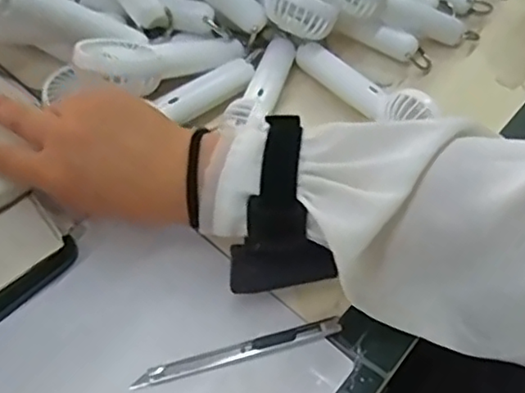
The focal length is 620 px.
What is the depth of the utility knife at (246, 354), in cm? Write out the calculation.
Opposite edges: (132, 383), (340, 323)
Real size parallel to the image plane ≈ 14.0 cm
Apparent size = √((340 - 132)² + (383 - 323)²) = 216 px
Depth = focal length · real size / apparent size = 620 · 14.0 / 216 = 40.2 cm
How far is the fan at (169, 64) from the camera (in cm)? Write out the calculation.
Opposite edges: (72, 53), (246, 54)
Real size parallel to the image plane ≈ 13.0 cm
Apparent size = √((246 - 72)² + (54 - 53)²) = 174 px
Depth = focal length · real size / apparent size = 620 · 13.0 / 174 = 46.3 cm
